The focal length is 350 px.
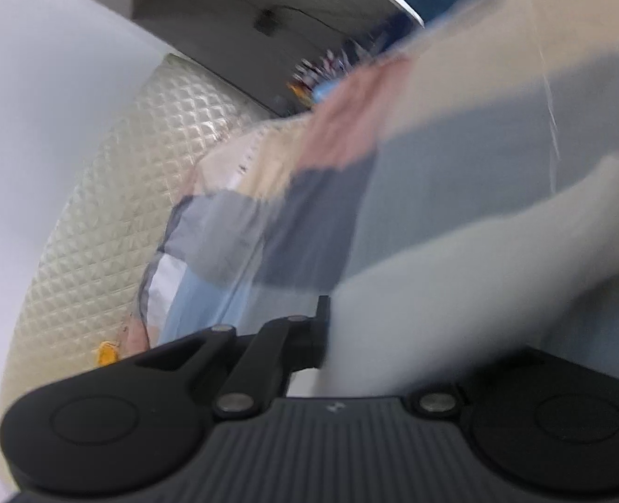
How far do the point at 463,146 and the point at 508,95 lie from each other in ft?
0.167

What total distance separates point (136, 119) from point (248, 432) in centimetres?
118.6

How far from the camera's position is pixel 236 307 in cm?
48.1

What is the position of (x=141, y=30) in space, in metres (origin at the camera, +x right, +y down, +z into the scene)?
(-0.672, -0.816, 1.001)

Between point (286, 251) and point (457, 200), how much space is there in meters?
0.253

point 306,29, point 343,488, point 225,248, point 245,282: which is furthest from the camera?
point 306,29

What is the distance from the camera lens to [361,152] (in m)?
0.369

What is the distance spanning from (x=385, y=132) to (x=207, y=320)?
395 mm

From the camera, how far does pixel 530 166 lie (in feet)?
0.506

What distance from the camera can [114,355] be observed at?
33.28 inches

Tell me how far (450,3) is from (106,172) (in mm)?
1200

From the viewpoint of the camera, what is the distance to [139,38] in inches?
41.07

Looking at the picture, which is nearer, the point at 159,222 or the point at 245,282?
the point at 245,282

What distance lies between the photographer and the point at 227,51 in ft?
3.681

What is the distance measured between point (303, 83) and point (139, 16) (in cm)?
72.7

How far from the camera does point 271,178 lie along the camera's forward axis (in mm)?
592

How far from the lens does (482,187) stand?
183 millimetres

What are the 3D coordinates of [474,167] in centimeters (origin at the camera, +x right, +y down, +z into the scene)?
(10.4, -5.2, 19.5)

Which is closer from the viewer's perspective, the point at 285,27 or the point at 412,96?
the point at 412,96

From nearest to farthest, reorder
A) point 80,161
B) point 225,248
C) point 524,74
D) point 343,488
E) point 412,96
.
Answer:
point 343,488 → point 524,74 → point 412,96 → point 225,248 → point 80,161

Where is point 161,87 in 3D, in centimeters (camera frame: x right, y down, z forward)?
(-52.4, -54.7, 101.3)

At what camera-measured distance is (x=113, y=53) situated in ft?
3.304

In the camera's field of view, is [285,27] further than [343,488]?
Yes
